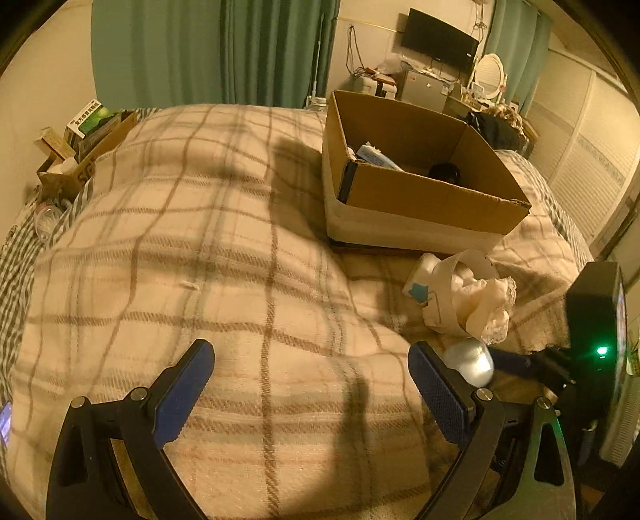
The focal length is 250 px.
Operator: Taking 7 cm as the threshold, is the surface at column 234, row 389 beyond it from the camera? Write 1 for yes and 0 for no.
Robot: 1
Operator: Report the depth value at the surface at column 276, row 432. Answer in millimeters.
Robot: 91 mm
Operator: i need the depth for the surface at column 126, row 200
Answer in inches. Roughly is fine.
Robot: 7 in
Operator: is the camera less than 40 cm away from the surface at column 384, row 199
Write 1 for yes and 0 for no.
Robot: 1
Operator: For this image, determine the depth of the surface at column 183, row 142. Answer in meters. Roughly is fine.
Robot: 0.20 m
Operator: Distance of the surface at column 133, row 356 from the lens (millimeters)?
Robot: 99 mm
